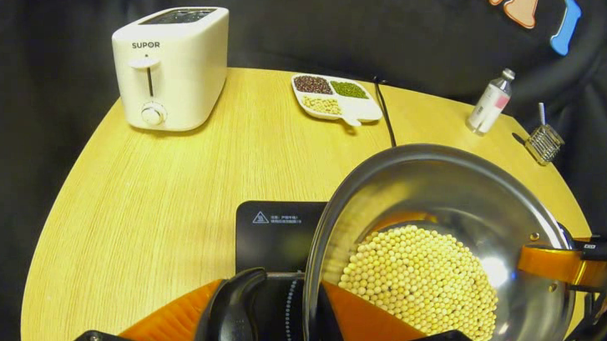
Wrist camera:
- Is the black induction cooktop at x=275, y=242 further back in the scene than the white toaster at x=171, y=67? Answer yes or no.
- No
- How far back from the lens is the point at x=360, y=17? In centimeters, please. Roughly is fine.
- About 48 centimeters from the camera.
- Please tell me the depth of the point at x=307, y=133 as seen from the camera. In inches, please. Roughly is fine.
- It's 16 inches away.
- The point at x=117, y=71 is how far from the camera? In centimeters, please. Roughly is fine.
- Its depth is about 25 centimeters.
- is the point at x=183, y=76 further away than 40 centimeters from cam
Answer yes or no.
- No
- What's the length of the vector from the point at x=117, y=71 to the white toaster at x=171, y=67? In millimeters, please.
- About 83 millimeters.
